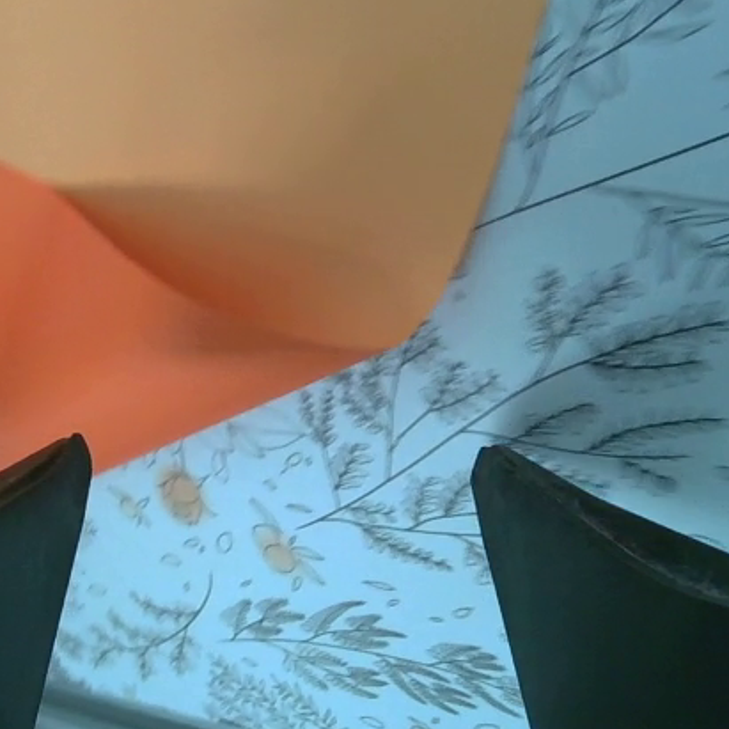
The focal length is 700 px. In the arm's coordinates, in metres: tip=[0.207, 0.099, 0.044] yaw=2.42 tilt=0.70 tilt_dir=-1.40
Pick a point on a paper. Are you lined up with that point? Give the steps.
Paper: at (162, 121)
Going straight down, the gripper lands at: (351, 397)
Gap right in the picture: about -0.053 m
Gap up in the picture: about 0.062 m
Picture right, in the arm's axes = (cos(yaw), sin(yaw)) = (cos(2.42), sin(2.42)) = (-0.751, 0.661)
Picture up, in the arm's axes = (-sin(yaw), cos(yaw)) = (-0.661, -0.751)
Move = gap right * picture right + gap up * picture up = -0.053 * (-0.751, 0.661) + 0.062 * (-0.661, -0.751) = (-0.001, -0.082) m
New position = tip + move = (0.207, 0.099) + (-0.001, -0.082) = (0.206, 0.017) m
Distance to move = sqrt((-0.001)^2 + (-0.082)^2) = 0.082 m
Lined up (within 0.02 m)? 0.082 >= 0.02, so no
